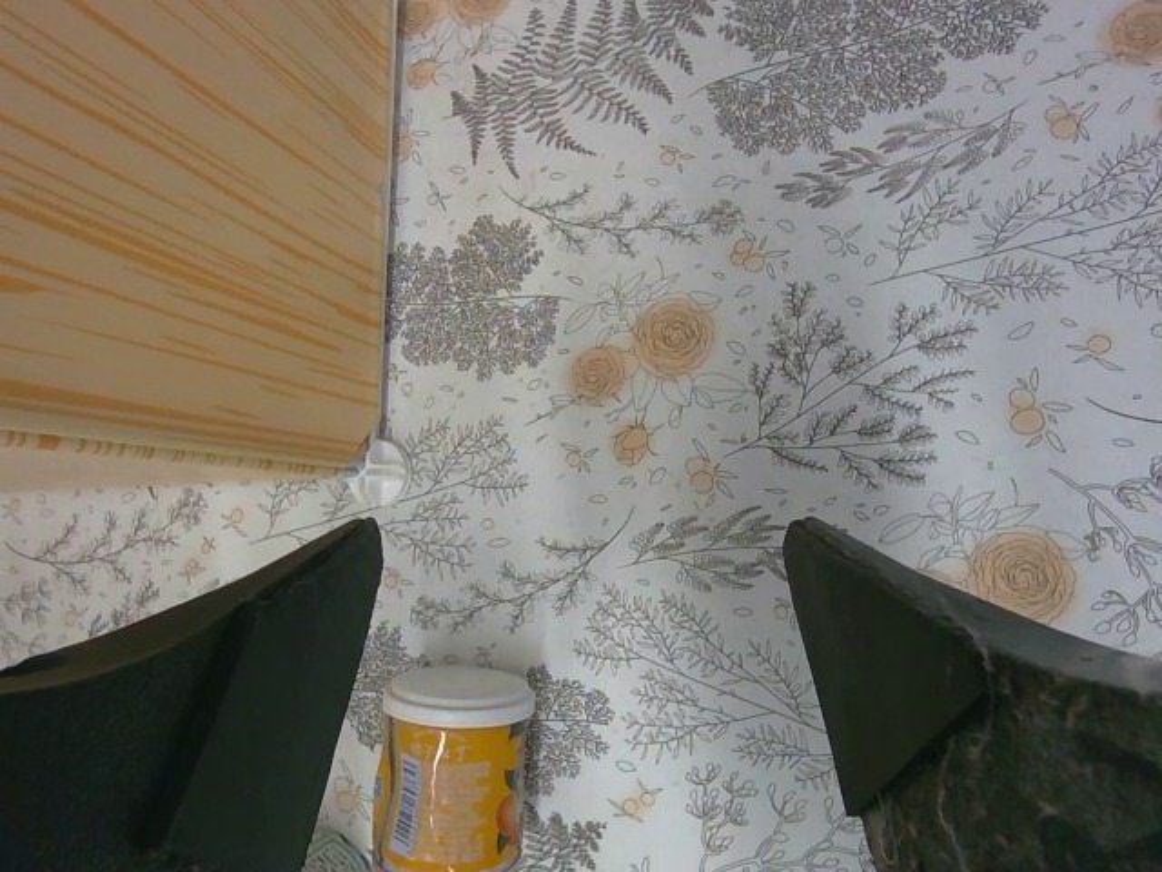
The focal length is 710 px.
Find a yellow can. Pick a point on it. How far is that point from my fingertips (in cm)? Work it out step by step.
Where the fingertips would meet: at (584, 533), depth ≈ 14.9 cm
Yellow can: at (449, 785), depth ≈ 28.2 cm
Ahead = object depth - fingertip depth = 28.2 - 14.9 = 13.3 cm
Right of the fingertips ≈ -5.4 cm
Down from the fingertips ≈ 11.8 cm
Total distance = √(ahead² + right² + down²) = √(13.3² + (-5.4)² + 11.8²) = 18.6 cm
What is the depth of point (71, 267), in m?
0.218
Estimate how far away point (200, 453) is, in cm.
26.4
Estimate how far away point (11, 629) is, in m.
0.442
